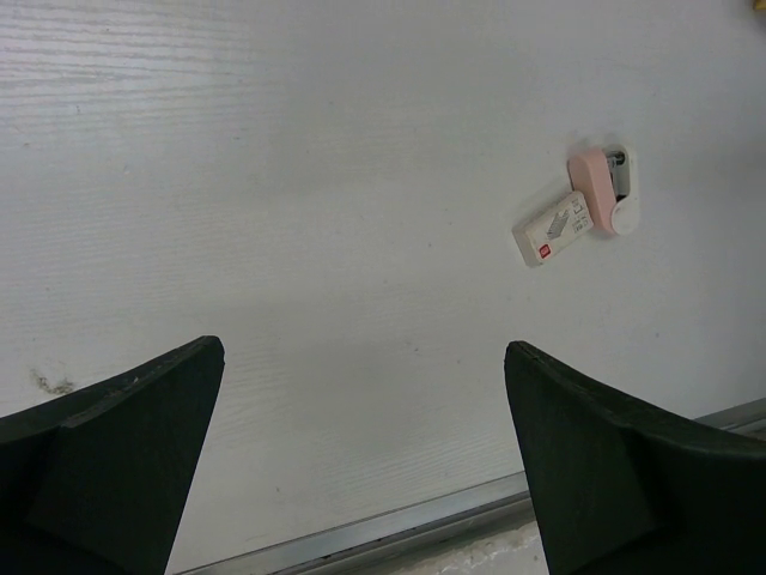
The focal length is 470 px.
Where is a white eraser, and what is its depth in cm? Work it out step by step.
Position in the image: (554, 228)
Edges: (522, 251), (587, 208)
Size in the image = √((587 - 522)² + (251 - 208)²) = 78 px
Actual size ≈ 5.6 cm
Depth = focal length × actual size / size in the image = 470 × 5.6 / 78 = 33.7 cm
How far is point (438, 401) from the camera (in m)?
0.339
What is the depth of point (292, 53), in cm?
26.4
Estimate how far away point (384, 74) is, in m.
0.283
